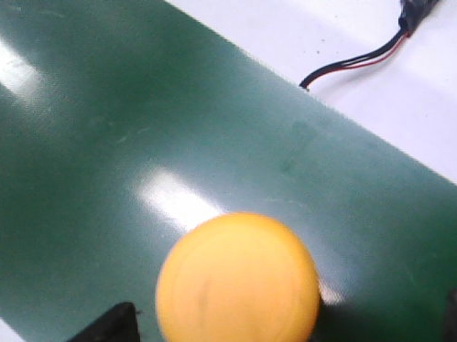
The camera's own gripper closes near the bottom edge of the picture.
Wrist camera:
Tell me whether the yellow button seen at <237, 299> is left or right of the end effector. Left
